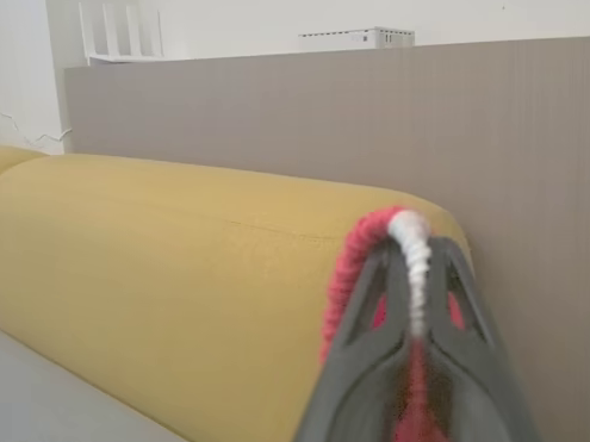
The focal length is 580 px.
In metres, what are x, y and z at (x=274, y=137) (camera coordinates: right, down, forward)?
(-0.036, -0.167, 1.190)

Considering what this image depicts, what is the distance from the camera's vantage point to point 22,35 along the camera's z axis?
187.6 cm

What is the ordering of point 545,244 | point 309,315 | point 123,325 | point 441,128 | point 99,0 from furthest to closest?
1. point 99,0
2. point 123,325
3. point 441,128
4. point 545,244
5. point 309,315

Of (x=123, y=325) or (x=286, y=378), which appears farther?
(x=123, y=325)

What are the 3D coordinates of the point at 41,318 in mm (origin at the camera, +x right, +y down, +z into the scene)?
(-507, 199, 1306)

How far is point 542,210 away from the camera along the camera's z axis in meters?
0.80

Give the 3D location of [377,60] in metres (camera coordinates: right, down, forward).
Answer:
(0.138, -0.271, 0.967)

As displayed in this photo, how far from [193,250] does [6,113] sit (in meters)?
1.46

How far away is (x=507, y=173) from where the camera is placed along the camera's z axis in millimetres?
825

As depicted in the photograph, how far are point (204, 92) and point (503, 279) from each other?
2.587 ft

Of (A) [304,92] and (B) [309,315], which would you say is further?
(A) [304,92]

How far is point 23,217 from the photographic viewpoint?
52.39 inches

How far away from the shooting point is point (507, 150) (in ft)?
2.69

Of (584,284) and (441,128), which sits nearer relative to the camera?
(584,284)

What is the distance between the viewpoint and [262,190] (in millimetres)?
900

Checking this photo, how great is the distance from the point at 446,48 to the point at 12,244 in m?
1.01

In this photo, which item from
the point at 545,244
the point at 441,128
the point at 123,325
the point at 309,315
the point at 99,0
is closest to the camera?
the point at 309,315

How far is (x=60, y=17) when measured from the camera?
1.76 meters

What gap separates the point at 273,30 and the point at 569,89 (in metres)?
0.95

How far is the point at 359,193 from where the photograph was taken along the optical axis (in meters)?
0.83

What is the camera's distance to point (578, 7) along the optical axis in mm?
956

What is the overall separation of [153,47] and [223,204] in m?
1.17

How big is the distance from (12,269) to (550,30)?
1219 mm
